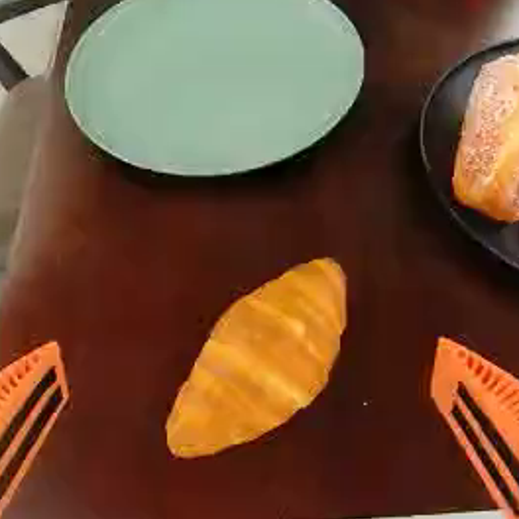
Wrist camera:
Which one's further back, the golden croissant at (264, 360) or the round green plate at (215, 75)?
round green plate

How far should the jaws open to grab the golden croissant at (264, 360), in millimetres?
67

